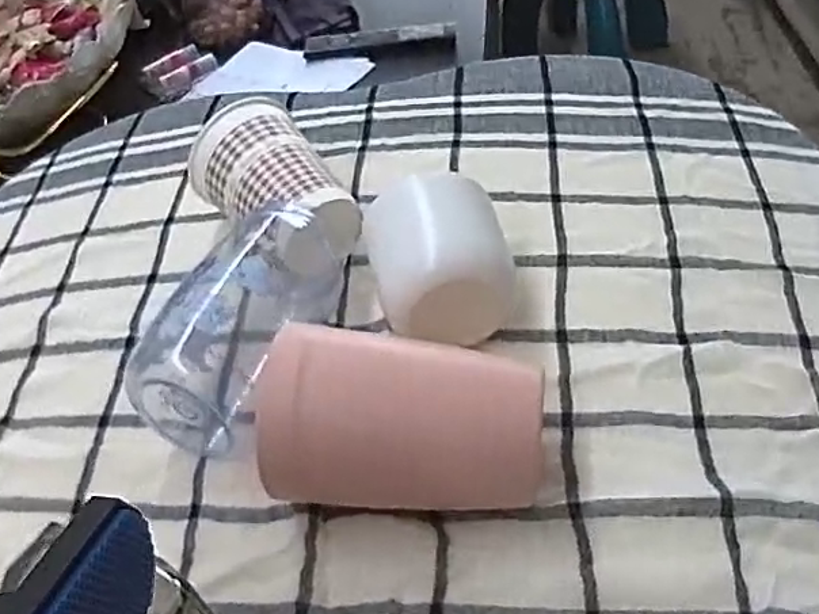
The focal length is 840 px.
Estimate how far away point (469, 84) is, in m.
0.59
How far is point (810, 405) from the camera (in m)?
0.36
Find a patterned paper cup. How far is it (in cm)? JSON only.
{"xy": [251, 157], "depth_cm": 43.9}
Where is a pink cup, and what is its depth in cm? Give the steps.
Position in the image: (364, 420)
Edge pixels: (253, 408), (542, 440)
Apparent size = √((542 − 253)² + (440 − 408)²) = 291 px
True size ≈ 10.8 cm
Distance from the camera = focal length × true size ÷ apparent size = 840 × 10.8 ÷ 291 = 31.2 cm
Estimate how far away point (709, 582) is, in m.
0.30
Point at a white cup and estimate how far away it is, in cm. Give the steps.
Position in the image: (440, 255)
Edge pixels: (375, 277), (508, 244)
Apparent size = √((508 − 375)² + (277 − 244)²) = 137 px
True size ≈ 6.3 cm
Distance from the camera = focal length × true size ÷ apparent size = 840 × 6.3 ÷ 137 = 38.6 cm
